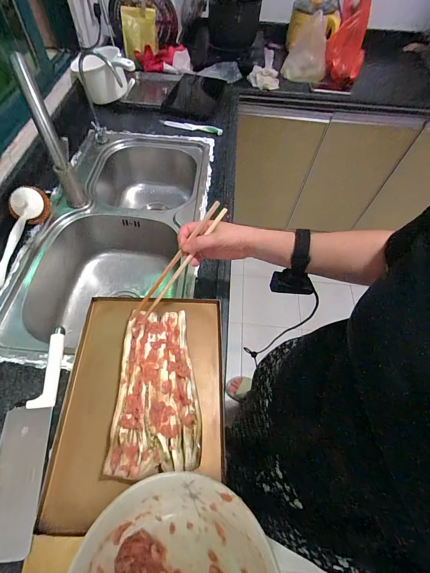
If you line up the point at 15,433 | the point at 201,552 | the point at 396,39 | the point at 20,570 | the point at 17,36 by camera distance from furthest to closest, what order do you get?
1. the point at 396,39
2. the point at 17,36
3. the point at 15,433
4. the point at 20,570
5. the point at 201,552

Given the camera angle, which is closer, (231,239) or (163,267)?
(231,239)

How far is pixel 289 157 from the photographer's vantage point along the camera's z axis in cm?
127.2

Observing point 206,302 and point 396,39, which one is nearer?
point 206,302

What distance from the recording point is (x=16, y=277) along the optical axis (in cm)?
57.1

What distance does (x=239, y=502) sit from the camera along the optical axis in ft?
0.927

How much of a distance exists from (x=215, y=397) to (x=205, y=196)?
0.489 meters

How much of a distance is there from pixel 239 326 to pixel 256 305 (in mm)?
128

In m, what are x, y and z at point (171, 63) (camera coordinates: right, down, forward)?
(-0.161, -0.813, 1.004)

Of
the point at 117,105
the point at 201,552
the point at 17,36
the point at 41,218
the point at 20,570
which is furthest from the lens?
the point at 117,105

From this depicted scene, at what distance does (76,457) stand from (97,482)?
0.046 m

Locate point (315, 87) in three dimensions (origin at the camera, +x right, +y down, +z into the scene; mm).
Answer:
(355, -709, 1003)

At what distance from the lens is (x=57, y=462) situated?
1.280 ft

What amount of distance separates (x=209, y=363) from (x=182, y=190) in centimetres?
63.2

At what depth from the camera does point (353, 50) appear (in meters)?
1.092

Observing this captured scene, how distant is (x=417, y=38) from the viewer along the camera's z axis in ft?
3.851

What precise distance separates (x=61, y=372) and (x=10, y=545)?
0.222m

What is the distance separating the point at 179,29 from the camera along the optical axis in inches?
41.42

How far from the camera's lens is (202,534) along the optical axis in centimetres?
31.3

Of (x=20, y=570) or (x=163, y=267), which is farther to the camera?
(x=163, y=267)

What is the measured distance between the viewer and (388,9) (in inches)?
43.23

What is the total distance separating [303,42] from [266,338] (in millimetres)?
1142

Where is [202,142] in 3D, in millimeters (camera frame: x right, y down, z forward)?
(-40, -438, 841)
